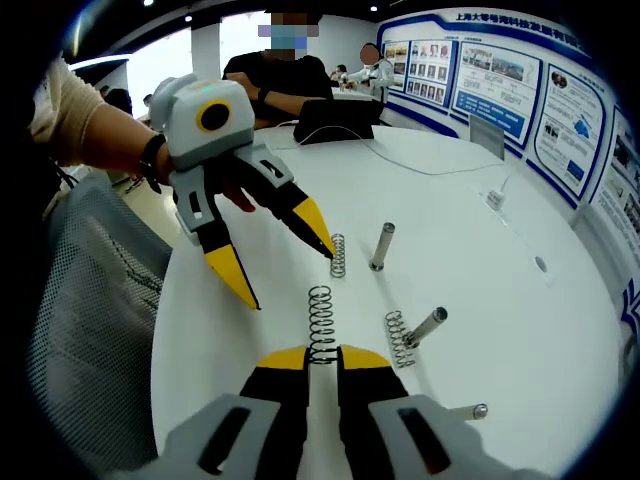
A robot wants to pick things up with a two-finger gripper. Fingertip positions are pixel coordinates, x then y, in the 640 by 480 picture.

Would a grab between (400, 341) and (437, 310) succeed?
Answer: Yes

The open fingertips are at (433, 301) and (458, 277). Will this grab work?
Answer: No

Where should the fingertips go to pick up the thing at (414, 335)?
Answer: [[421, 346], [424, 313]]

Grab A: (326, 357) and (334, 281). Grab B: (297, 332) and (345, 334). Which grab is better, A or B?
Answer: B

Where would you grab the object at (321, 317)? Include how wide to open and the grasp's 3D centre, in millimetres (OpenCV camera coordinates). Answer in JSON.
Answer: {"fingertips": [[295, 314], [345, 308]], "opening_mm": 47, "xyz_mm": [-3, 60, 186]}

